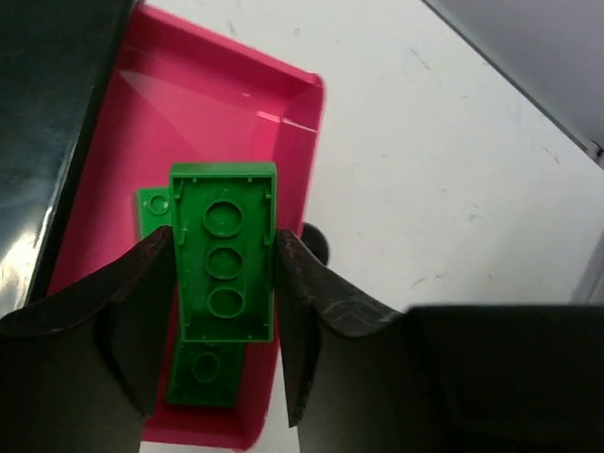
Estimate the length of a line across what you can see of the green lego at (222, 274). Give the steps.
Actual size ≈ 6.0 cm
Edges: (222, 164), (222, 341)
Size in pixels = 341 - 164 = 177 px
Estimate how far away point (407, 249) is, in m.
0.38
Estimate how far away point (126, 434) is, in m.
0.10
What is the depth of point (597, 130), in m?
0.48
